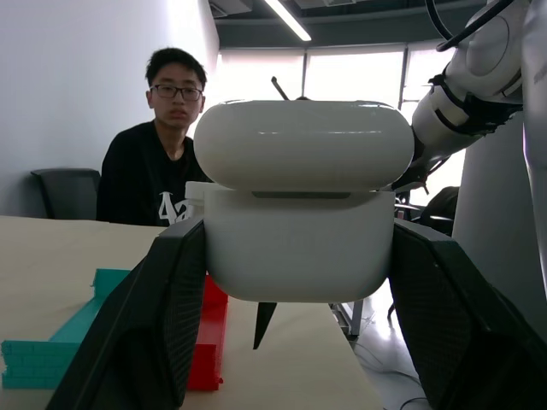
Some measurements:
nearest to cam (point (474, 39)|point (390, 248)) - point (390, 248)
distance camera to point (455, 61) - 312 millimeters
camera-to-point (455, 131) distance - 343 millimeters
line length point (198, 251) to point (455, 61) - 329 millimeters
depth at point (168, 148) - 994 millimeters
